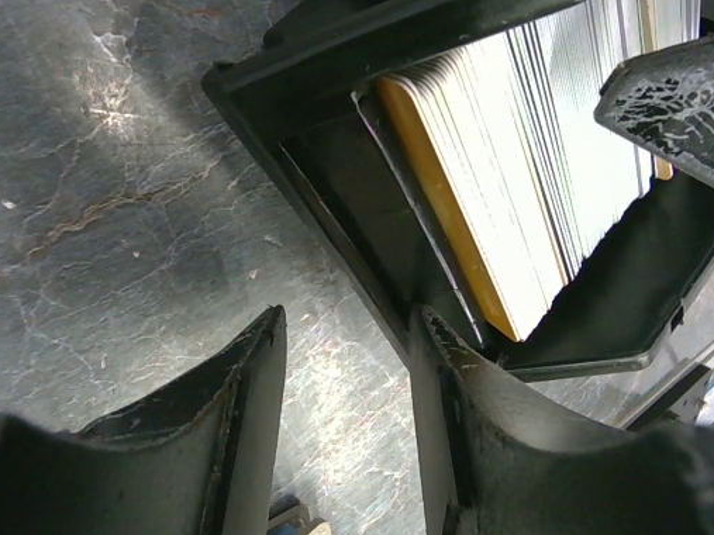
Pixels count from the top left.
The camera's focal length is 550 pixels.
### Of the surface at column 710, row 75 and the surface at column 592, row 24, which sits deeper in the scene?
the surface at column 592, row 24

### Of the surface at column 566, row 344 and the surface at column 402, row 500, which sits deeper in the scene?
the surface at column 402, row 500

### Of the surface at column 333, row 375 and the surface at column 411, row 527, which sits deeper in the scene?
the surface at column 411, row 527

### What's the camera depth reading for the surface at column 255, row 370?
about 10.0 cm

